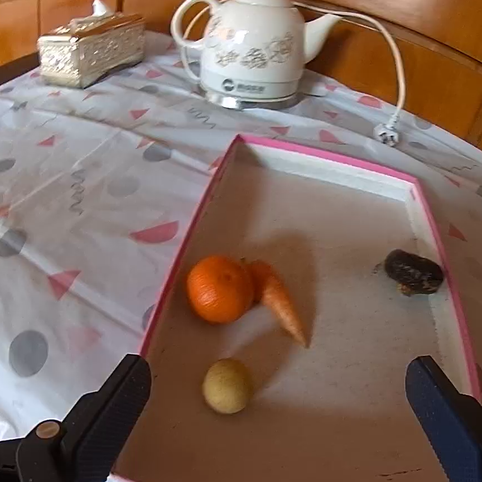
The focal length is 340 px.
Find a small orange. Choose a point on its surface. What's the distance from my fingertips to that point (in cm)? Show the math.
Where the fingertips would meet: pixel (276, 349), depth ≈ 13.1 cm
Small orange: pixel (219, 284), depth ≈ 18.1 cm
Ahead = object depth - fingertip depth = 18.1 - 13.1 = 5.0 cm
Right of the fingertips ≈ -3.1 cm
Down from the fingertips ≈ -2.2 cm
Total distance = sqrt(ahead^2 + right^2 + down^2) = sqrt(5.0^2 + (-3.1)^2 + (-2.2)^2) = 6.3 cm
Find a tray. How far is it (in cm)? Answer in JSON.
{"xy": [328, 439], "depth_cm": 16.5}
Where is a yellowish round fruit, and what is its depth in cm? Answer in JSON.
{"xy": [229, 382], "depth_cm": 15.6}
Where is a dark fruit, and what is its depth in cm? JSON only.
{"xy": [414, 273], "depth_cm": 22.4}
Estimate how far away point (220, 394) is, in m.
0.15
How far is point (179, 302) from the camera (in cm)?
20.3
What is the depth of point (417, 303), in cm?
24.4
